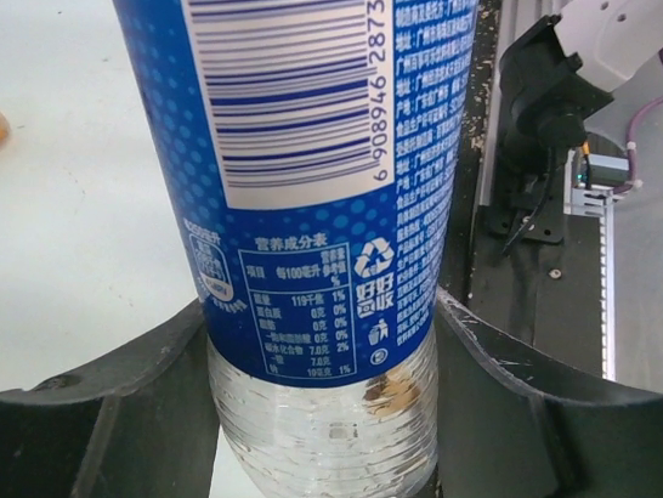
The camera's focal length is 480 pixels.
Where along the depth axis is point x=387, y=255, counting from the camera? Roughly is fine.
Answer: roughly 9 cm
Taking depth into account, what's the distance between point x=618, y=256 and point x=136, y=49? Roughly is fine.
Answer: roughly 48 cm
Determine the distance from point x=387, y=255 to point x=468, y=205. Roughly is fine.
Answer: roughly 43 cm
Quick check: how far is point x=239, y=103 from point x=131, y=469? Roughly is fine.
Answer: roughly 6 cm
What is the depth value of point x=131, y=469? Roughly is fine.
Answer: roughly 7 cm
